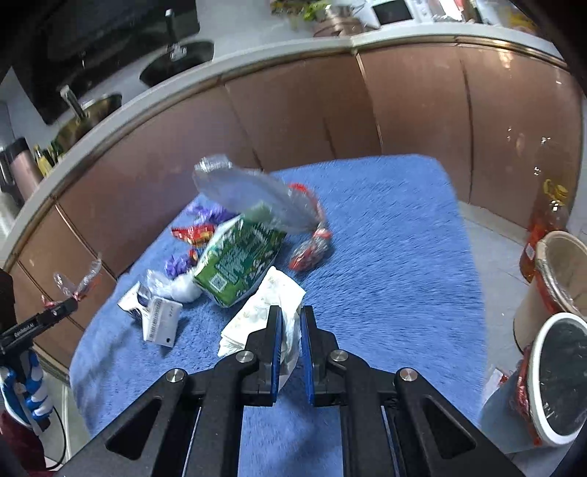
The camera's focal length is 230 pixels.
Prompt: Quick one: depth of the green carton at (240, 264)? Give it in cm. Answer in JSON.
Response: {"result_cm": 21.8}

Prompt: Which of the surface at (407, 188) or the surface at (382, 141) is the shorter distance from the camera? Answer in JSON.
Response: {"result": "surface at (407, 188)"}

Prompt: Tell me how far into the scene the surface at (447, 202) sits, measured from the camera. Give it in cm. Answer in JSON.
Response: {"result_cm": 22.7}

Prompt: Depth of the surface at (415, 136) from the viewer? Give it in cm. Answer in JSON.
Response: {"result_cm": 72.0}

